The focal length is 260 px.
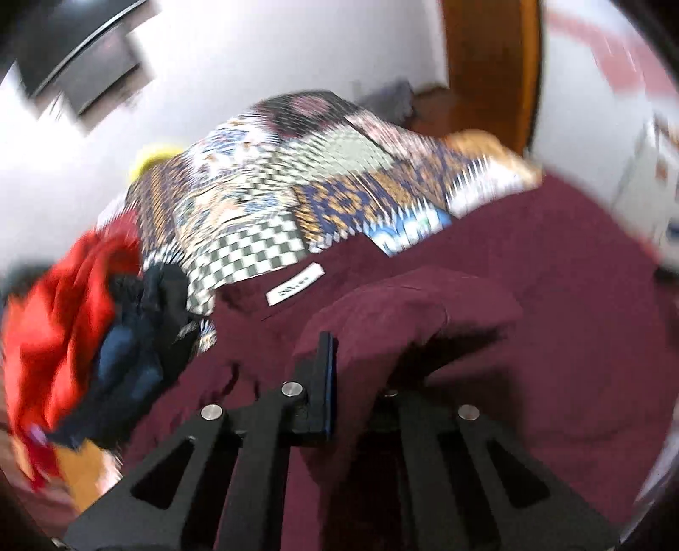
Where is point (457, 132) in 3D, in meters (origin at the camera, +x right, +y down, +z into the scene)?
(0.693, -0.841, 1.281)

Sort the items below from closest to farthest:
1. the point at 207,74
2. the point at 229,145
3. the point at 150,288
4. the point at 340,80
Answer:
the point at 150,288 → the point at 229,145 → the point at 207,74 → the point at 340,80

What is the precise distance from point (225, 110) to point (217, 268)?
3.905 feet

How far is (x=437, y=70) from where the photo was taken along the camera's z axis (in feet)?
5.01

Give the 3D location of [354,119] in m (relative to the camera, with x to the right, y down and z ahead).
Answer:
(0.031, -0.357, 0.533)

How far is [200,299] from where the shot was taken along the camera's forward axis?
0.28 m

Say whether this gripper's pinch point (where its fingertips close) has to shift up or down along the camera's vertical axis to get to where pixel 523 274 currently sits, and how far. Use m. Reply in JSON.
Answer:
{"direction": "up", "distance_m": 0.033}

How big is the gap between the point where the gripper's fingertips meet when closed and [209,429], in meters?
0.08

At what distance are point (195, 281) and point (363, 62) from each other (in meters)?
1.67

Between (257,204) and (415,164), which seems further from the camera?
(415,164)

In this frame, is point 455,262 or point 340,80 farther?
point 340,80

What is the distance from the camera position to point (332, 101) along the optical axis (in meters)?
0.58

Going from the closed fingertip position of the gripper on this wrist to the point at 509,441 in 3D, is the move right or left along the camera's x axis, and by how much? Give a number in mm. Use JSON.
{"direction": "right", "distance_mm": 45}

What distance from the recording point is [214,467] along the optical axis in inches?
1.85

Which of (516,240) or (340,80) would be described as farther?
(340,80)

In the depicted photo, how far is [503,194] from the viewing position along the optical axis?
9.45 inches

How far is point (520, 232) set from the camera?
20.1 cm

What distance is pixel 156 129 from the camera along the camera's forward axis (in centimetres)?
87.5

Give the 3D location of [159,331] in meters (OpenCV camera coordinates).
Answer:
(-0.195, 0.063, 0.226)

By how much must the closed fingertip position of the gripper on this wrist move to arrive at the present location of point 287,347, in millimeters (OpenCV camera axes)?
(-46, 29, 82)

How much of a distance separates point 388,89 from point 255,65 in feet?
2.50

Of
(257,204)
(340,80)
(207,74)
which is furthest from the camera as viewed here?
(340,80)

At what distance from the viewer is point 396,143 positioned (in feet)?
1.49

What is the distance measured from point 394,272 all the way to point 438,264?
44 mm

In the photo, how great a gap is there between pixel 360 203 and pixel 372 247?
10.0 cm

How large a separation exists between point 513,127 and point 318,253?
5.773 feet

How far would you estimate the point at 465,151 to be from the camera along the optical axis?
32.9cm
